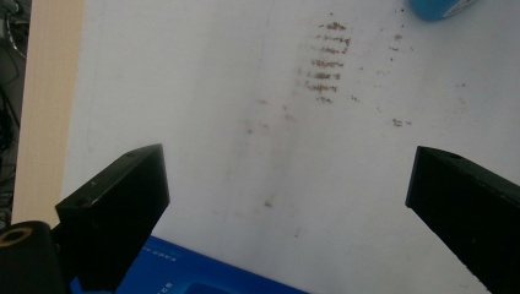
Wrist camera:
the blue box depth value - 0.25m
